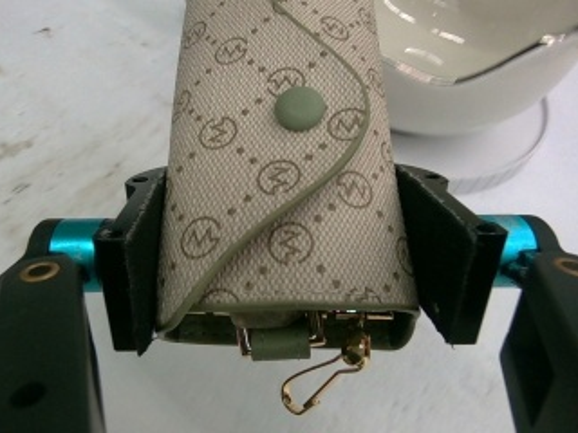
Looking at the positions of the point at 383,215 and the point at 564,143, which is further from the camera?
the point at 564,143

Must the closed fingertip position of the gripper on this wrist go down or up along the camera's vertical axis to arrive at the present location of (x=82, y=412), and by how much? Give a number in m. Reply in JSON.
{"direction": "down", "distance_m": 0.017}

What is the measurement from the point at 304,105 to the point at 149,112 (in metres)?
0.18

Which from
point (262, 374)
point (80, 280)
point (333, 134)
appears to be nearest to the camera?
point (80, 280)

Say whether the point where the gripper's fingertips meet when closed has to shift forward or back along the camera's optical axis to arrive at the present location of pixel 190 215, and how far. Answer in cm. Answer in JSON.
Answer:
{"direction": "back", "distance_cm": 2.8}

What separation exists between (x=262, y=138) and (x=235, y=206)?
0.054ft

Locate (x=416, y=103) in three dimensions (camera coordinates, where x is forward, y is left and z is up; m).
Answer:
(0.182, -0.057, 0.051)

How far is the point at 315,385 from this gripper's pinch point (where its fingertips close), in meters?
0.08

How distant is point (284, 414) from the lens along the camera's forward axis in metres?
0.15

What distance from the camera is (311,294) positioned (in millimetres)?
78

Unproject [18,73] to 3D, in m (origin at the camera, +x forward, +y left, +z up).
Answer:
(0.241, 0.178, 0.095)

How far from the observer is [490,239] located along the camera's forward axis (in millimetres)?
75

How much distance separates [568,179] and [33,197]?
0.30 m

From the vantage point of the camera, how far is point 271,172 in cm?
8.3

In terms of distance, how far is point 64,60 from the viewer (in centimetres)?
25.3

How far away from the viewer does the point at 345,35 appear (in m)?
0.10

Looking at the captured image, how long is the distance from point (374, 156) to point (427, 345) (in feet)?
0.40

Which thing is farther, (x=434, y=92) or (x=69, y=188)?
(x=69, y=188)

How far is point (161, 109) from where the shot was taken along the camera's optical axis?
237mm

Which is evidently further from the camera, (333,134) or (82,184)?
(82,184)

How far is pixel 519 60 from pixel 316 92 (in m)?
0.12

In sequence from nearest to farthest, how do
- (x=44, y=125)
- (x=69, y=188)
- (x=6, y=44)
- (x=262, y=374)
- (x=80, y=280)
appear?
(x=80, y=280) → (x=262, y=374) → (x=69, y=188) → (x=44, y=125) → (x=6, y=44)

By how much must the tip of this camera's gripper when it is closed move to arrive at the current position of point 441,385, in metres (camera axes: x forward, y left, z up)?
(0.058, -0.066, -0.064)

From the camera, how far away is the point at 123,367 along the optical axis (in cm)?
15.5

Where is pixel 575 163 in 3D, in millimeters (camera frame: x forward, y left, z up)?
(258, -175, 33)

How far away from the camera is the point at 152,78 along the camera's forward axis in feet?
0.83

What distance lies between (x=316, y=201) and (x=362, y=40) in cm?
4.3
